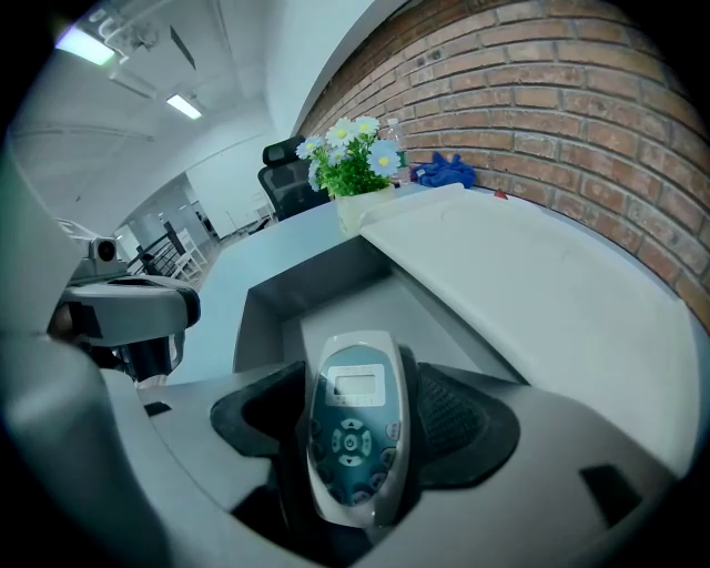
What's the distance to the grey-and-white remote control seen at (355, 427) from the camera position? 0.064 metres
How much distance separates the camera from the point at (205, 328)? 0.191 metres
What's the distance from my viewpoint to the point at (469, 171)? 0.385 metres
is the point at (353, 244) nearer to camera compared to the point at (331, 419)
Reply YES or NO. NO
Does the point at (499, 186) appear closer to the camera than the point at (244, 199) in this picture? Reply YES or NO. YES
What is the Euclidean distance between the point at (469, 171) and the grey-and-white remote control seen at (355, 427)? 0.606 metres
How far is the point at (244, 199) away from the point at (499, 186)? 4.653 metres
